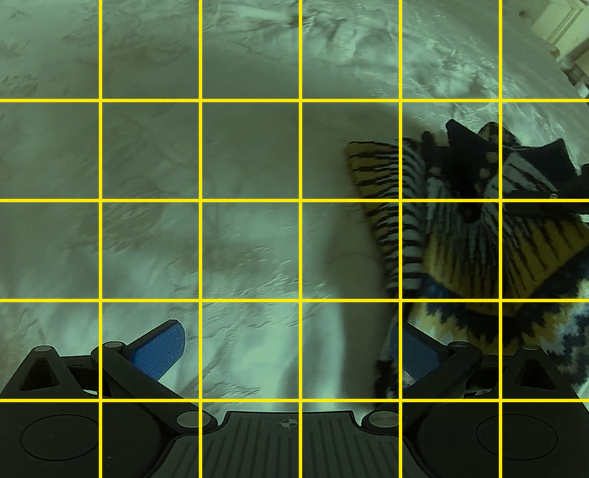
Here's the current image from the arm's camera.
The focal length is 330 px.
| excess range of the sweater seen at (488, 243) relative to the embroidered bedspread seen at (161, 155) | 37 mm |
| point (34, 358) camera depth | 69 mm |
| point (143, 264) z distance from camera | 167 mm |
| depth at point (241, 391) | 158 mm |
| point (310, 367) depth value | 175 mm |
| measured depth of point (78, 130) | 187 mm |
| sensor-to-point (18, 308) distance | 130 mm |
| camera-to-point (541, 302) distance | 163 mm |
